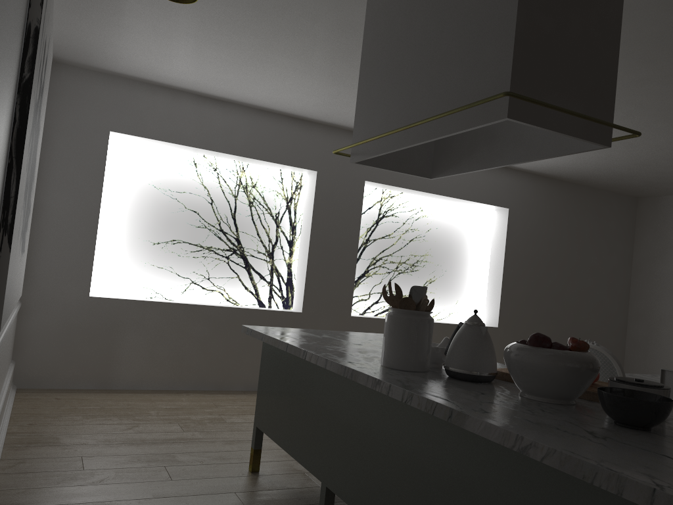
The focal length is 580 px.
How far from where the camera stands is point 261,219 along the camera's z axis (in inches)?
212

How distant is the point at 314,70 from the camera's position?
12.7 ft

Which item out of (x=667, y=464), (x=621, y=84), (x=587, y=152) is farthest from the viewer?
(x=587, y=152)

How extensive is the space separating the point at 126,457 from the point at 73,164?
2.35 meters

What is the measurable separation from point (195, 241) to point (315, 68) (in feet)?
6.65

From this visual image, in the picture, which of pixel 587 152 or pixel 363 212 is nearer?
pixel 587 152

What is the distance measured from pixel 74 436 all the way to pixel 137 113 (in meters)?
2.47

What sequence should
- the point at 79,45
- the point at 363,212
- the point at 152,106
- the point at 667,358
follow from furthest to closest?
the point at 667,358, the point at 363,212, the point at 152,106, the point at 79,45

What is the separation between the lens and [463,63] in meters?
1.74

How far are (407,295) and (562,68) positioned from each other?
15.0ft

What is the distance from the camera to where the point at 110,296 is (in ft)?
14.9

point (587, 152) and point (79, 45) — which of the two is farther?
point (587, 152)

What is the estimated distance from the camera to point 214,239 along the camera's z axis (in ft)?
17.1

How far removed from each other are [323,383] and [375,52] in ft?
4.31

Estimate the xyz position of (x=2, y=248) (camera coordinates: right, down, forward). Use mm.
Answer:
(-1010, -13, 1764)

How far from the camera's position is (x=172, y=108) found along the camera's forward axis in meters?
4.63

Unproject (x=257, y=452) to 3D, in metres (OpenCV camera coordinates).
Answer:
(-0.40, 1.01, 2.94)

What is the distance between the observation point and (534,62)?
159cm

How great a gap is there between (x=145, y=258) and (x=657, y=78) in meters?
3.96

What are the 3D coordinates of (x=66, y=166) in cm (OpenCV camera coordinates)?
(-199, -64, 430)

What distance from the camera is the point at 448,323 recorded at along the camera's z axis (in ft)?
19.2

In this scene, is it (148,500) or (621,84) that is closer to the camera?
(148,500)

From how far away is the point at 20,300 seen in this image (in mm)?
4112
